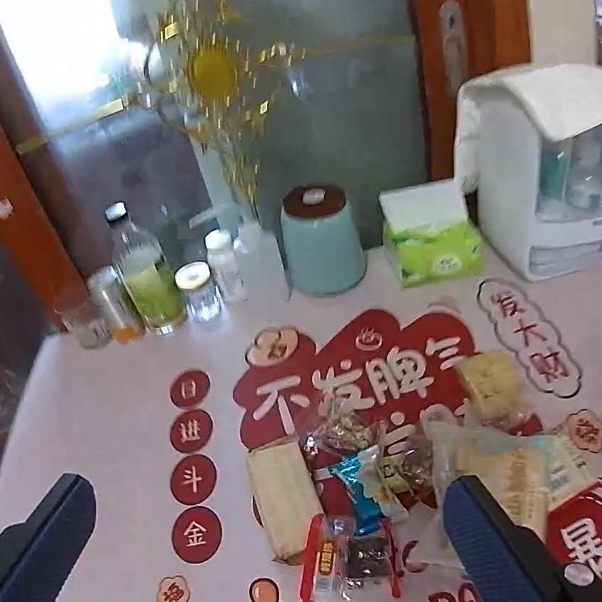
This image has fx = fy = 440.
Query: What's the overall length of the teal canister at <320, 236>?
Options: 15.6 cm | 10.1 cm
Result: 15.6 cm
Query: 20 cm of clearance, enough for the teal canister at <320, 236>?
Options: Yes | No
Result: Yes
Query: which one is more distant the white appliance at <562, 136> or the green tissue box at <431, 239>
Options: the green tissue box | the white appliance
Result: the green tissue box
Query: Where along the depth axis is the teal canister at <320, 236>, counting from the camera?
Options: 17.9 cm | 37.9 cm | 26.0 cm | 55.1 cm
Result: 55.1 cm
